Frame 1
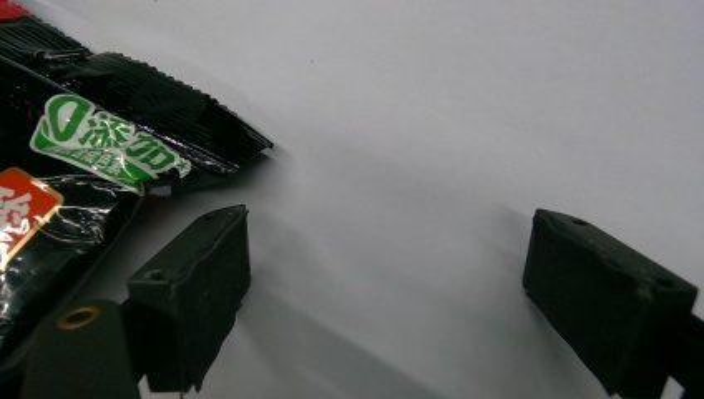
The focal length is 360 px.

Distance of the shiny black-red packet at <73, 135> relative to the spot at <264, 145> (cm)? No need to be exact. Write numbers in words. five centimetres
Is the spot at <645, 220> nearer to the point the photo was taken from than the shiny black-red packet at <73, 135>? no
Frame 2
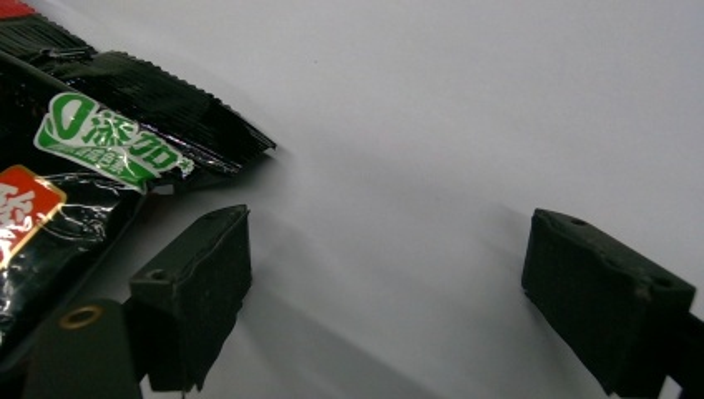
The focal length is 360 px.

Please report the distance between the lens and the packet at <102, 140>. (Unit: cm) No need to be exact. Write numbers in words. nine centimetres
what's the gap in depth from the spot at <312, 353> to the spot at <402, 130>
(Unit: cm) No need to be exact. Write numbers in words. three centimetres
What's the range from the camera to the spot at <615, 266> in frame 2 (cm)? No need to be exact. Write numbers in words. six centimetres
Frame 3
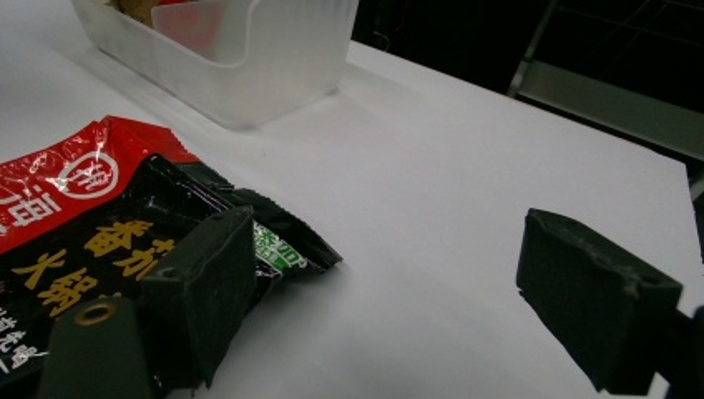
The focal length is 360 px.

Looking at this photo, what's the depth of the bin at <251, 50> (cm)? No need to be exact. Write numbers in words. twenty-two centimetres
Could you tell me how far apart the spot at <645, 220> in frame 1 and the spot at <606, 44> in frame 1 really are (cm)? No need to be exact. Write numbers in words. eight centimetres
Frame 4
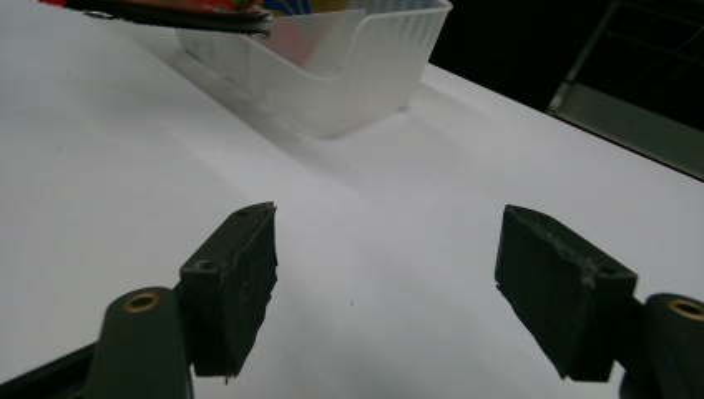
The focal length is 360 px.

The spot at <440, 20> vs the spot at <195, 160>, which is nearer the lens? the spot at <195, 160>
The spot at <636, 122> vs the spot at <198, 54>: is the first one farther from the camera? yes
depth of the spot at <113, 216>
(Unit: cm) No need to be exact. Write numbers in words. nineteen centimetres
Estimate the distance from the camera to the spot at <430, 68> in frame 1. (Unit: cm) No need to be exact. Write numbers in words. fourteen centimetres
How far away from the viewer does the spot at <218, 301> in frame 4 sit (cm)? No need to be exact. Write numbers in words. seven centimetres
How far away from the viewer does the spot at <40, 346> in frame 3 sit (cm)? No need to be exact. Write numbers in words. eleven centimetres
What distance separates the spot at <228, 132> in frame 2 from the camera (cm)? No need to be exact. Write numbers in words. eleven centimetres
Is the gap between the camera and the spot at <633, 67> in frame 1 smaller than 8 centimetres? no
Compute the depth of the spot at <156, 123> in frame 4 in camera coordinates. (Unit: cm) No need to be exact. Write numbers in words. twenty-six centimetres
